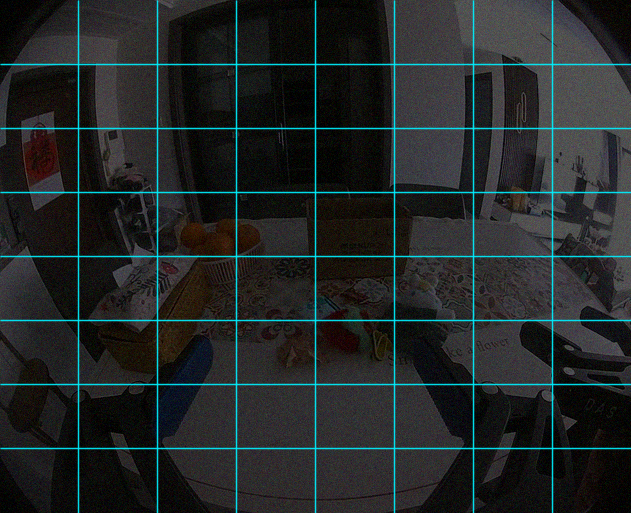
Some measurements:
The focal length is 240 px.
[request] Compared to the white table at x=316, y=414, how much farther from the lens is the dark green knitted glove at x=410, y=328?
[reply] 0.09m behind.
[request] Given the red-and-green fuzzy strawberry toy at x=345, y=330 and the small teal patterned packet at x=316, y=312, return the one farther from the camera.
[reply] Farther: the small teal patterned packet
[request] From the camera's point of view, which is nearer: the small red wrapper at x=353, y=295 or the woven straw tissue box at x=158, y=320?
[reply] Going with the woven straw tissue box.
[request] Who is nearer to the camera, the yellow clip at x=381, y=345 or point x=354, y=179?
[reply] I'd say the yellow clip at x=381, y=345.
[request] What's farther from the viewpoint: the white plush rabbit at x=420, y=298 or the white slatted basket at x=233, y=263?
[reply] Looks like the white slatted basket.
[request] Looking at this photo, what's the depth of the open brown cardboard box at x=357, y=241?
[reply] Around 0.51m.
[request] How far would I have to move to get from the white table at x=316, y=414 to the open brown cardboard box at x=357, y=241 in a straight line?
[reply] It's about 0.35m.
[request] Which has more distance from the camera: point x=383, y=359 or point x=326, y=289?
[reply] Point x=326, y=289 is further away.
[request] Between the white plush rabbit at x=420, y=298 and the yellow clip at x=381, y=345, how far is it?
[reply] Roughly 0.12m.
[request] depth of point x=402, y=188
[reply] Estimated at 0.91m.
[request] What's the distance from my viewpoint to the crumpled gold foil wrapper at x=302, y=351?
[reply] Depth: 0.37m.
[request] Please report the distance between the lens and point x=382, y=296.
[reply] Around 0.48m.
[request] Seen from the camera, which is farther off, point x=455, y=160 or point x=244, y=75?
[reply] Point x=455, y=160 is deeper.
